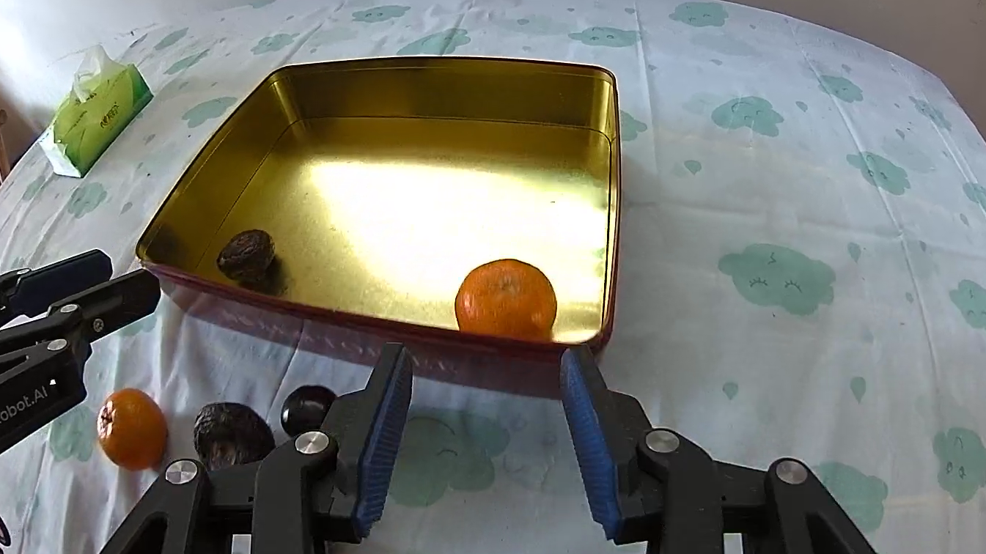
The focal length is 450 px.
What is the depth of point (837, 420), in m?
0.15
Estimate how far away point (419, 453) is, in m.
0.17
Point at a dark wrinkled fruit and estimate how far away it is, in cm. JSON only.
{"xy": [229, 433], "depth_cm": 15.1}
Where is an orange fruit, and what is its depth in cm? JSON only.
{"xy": [506, 297], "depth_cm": 17.4}
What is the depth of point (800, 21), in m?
0.38
